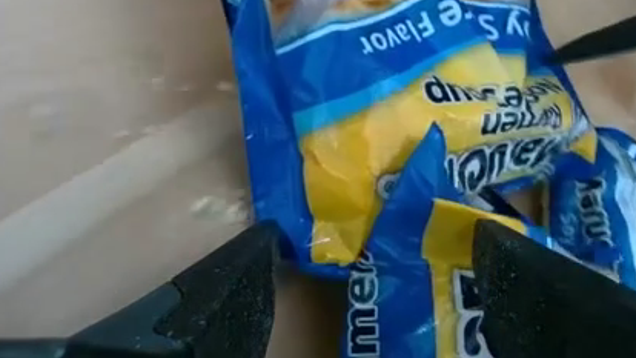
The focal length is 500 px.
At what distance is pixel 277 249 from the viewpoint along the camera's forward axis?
0.112 metres

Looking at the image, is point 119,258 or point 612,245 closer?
point 119,258

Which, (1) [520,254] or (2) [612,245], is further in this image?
(2) [612,245]

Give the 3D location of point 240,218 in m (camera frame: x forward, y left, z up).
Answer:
(0.125, 0.019, -0.010)

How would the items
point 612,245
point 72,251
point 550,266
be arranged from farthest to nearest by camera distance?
point 612,245 > point 72,251 > point 550,266

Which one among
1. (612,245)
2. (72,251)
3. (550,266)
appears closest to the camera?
(550,266)

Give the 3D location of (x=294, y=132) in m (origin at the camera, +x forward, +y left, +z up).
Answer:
(0.115, 0.006, 0.011)

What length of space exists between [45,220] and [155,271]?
2.4 centimetres

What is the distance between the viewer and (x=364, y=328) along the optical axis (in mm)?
113

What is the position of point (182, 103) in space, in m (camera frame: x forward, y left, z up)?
(0.124, 0.034, 0.019)

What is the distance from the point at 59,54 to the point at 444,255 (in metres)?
0.098

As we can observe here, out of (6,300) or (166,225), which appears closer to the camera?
(6,300)

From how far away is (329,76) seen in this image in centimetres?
11.5

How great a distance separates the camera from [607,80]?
318 millimetres

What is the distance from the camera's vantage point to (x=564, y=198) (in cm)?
17.6

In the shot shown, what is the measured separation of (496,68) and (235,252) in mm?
87

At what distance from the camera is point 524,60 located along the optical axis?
0.147 m

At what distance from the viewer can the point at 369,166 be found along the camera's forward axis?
11.3 centimetres

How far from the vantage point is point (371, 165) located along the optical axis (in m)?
0.113

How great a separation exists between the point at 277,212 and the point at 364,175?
2.2 centimetres

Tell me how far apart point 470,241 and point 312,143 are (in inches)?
1.67

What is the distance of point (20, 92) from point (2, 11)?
19 mm

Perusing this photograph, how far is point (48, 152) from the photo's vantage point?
102 mm
